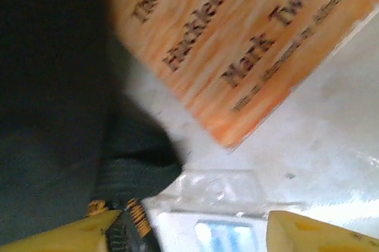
- Does the Huckleberry Finn paperback near x=259, y=7 sit on the left-hand side of the gripper in this picture? (yes/no)
- no
- Based on the wrist camera, what up or down move of the end effector aligns it with the Huckleberry Finn paperback near x=259, y=7, in inches? No need to be exact.
- up 2 in
- how much further does the gripper need to advance to be level with the black strap near x=135, y=160
Measure in inches. No need to be exact.
- roughly 3 in
